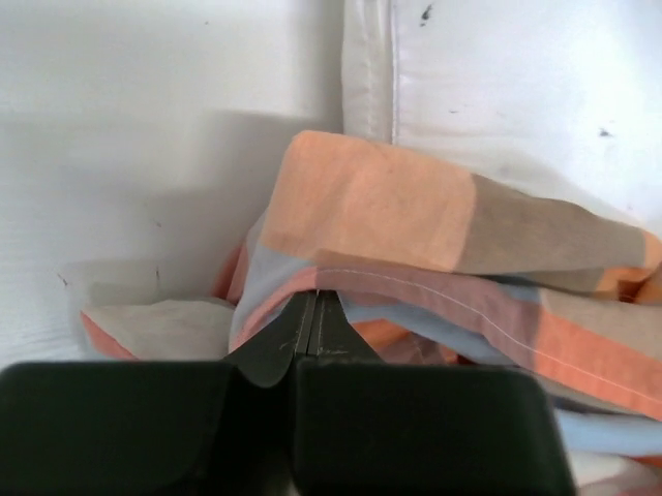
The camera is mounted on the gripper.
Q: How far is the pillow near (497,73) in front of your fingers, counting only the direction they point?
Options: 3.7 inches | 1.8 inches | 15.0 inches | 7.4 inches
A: 3.7 inches
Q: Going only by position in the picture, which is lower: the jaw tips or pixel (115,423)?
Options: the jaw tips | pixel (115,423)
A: pixel (115,423)
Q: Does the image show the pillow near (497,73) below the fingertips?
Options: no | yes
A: no
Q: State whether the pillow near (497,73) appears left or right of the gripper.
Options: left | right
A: right
